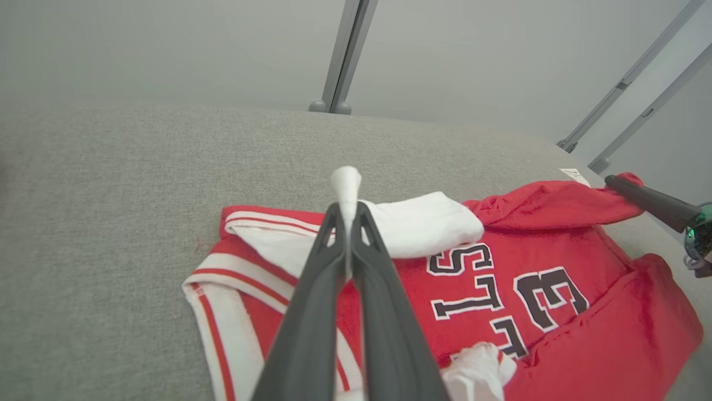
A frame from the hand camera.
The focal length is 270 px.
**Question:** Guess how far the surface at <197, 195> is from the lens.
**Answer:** Roughly 7.7 in.

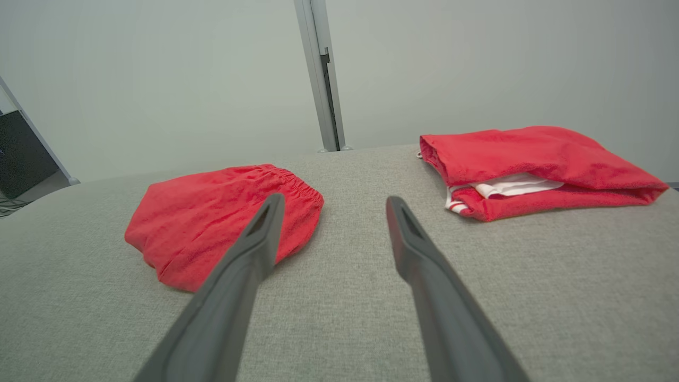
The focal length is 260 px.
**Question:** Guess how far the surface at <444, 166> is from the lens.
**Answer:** Roughly 11.2 in.

